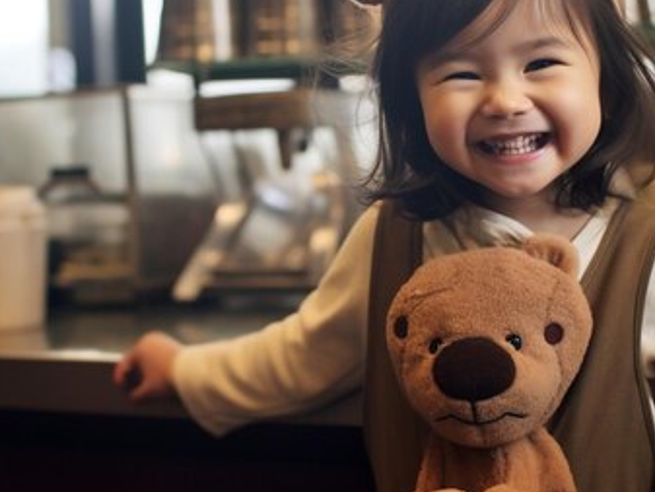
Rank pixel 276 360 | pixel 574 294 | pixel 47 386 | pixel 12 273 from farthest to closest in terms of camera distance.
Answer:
pixel 12 273
pixel 47 386
pixel 276 360
pixel 574 294

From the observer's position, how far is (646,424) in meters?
1.05

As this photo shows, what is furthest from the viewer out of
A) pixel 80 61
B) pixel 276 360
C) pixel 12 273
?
pixel 80 61

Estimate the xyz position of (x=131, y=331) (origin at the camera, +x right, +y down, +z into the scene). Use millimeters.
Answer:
(-245, 107, 1691)

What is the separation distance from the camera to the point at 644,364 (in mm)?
1056

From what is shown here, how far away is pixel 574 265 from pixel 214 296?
0.94m

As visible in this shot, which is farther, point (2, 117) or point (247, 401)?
point (2, 117)

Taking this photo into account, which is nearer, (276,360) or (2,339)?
(276,360)

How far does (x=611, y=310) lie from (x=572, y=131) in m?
0.14

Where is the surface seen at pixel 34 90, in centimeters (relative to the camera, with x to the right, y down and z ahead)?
(-52, -27, 238)

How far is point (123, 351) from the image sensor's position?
148 centimetres

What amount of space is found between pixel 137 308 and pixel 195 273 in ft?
0.35

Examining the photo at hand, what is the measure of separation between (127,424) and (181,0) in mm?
607

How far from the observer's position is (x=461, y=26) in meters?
1.02

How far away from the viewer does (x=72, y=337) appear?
1646 millimetres

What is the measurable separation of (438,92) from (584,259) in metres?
0.17

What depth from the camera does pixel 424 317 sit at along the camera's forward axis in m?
0.98

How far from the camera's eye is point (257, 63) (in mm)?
1823

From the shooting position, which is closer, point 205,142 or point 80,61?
point 205,142

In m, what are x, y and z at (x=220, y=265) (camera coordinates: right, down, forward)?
(-0.15, 0.03, 1.86)

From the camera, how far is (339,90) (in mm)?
1739

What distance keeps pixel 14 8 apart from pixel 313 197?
764 millimetres

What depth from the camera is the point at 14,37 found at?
2.35m
